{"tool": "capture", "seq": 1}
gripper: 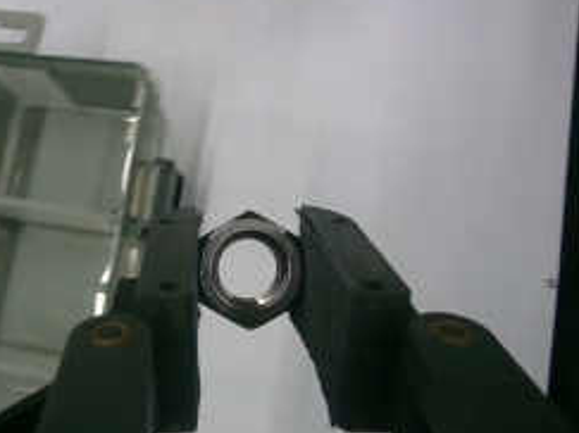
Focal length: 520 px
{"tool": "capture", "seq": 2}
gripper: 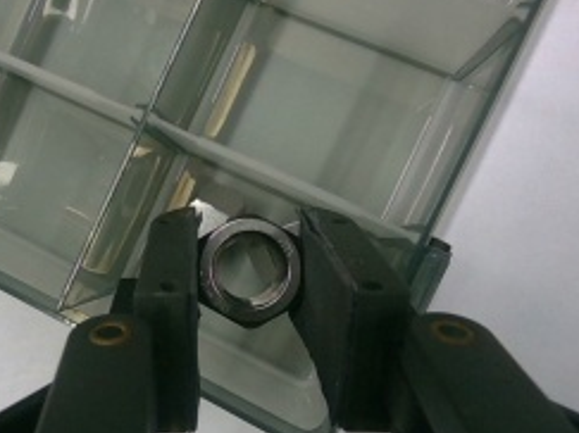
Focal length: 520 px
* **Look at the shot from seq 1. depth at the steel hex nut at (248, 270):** 0.190m.
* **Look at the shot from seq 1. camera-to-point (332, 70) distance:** 0.204m.
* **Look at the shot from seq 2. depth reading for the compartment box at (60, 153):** 0.151m.
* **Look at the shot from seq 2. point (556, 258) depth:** 0.151m.
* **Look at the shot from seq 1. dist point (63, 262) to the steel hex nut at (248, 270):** 0.070m.
